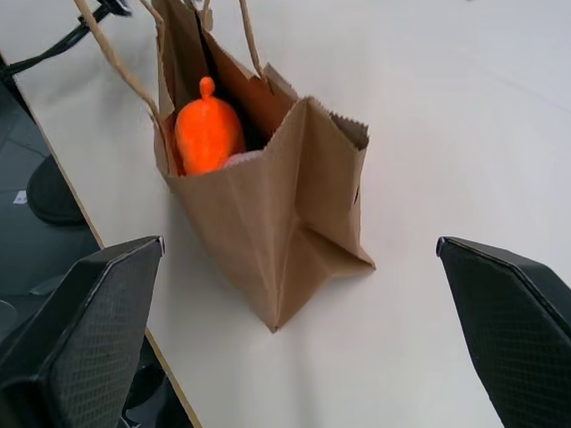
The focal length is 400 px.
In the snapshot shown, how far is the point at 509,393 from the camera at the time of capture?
0.07m

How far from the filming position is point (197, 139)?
22.4 centimetres

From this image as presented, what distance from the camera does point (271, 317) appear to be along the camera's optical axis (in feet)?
0.86

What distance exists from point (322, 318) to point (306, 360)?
30mm

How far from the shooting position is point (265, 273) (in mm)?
217

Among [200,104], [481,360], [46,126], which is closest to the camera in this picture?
[481,360]

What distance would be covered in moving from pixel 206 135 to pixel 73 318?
0.582 feet

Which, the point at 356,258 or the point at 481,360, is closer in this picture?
the point at 481,360

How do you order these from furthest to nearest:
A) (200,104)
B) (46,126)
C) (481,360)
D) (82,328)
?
(46,126)
(200,104)
(481,360)
(82,328)

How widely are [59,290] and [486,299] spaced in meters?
0.08

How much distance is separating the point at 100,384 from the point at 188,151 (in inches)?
6.82

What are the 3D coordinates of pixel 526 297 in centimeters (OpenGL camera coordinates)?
(4.2, -1.5, -6.9)

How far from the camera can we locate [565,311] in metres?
0.06

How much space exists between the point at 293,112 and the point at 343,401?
0.18 m

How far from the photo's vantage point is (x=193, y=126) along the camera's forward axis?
0.741 ft

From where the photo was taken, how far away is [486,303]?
0.08 metres

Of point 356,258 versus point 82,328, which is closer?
point 82,328

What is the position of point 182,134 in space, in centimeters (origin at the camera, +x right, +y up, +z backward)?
(-6.0, 4.6, -22.6)

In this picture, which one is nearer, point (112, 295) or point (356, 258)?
point (112, 295)

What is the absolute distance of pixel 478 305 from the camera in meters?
0.09

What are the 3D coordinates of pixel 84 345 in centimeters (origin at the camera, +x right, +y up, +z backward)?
(-3.1, -2.1, -6.1)

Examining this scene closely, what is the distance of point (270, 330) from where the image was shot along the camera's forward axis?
0.27 metres

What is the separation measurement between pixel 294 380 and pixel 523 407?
20.1cm
